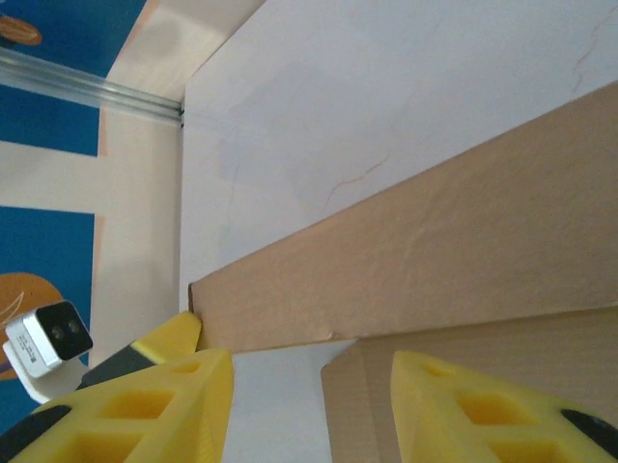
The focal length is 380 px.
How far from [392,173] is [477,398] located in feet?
0.921

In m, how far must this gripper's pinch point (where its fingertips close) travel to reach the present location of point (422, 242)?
0.059

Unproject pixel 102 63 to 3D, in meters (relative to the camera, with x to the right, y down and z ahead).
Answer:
(-0.357, -0.295, 0.657)

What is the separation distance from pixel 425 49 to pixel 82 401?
1.121ft

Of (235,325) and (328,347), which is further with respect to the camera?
(328,347)

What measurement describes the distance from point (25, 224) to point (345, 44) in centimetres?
58.2

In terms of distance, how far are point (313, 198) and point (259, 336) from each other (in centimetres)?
23.9

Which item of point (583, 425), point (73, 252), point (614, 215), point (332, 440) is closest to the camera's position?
point (583, 425)

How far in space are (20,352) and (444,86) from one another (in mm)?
362

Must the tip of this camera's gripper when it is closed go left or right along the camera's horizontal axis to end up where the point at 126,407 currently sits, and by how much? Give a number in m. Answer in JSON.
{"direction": "left", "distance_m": 0.035}

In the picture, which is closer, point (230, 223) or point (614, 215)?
point (614, 215)

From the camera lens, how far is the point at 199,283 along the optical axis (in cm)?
25.4

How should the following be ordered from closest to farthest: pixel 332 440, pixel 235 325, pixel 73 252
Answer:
pixel 235 325, pixel 332 440, pixel 73 252

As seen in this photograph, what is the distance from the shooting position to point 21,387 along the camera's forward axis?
1.919 feet

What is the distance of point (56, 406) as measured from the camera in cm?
6.4

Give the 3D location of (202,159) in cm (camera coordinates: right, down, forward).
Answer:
(-18.0, -12.3, 65.0)

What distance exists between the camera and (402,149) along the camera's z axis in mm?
330

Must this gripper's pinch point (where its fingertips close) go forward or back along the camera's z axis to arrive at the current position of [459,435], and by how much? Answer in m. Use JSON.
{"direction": "back", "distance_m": 0.037}

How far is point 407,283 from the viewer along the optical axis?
0.431 feet

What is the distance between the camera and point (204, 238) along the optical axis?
24.43 inches

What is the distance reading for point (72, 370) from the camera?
0.258 m

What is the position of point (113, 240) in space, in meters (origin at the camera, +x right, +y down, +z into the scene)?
(-0.361, 0.017, 0.703)

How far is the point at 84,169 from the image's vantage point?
27.16 inches

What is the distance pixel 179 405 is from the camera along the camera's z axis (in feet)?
0.212

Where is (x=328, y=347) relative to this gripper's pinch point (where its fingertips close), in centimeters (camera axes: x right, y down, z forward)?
(2.0, 8.3, 28.7)

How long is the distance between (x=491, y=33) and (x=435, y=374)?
28.6 centimetres

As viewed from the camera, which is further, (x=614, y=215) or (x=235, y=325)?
(x=235, y=325)
